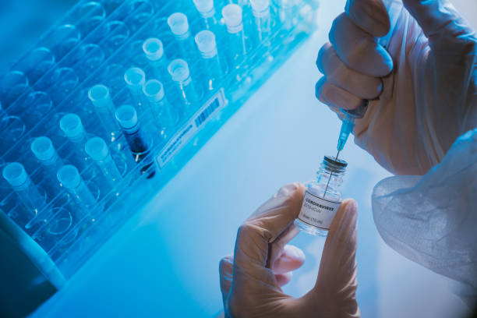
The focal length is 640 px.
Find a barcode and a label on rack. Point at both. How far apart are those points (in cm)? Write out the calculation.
Barcode: at (207, 112), depth ≈ 50.8 cm
Label on rack: at (192, 127), depth ≈ 50.1 cm
Offset in the image plane ≈ 1.7 cm
Depth offset = 50.8 - 50.1 = 0.7 cm
Straight-line distance = √(offset in the image plane² + depth offset²) = √(1.7² + 0.7²) = 1.8 cm
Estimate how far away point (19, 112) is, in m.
0.494
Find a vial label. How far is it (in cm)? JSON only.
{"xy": [318, 211], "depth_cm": 40.0}
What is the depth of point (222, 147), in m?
0.528
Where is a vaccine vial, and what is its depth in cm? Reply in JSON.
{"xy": [322, 198], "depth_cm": 40.0}
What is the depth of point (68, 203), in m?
0.470
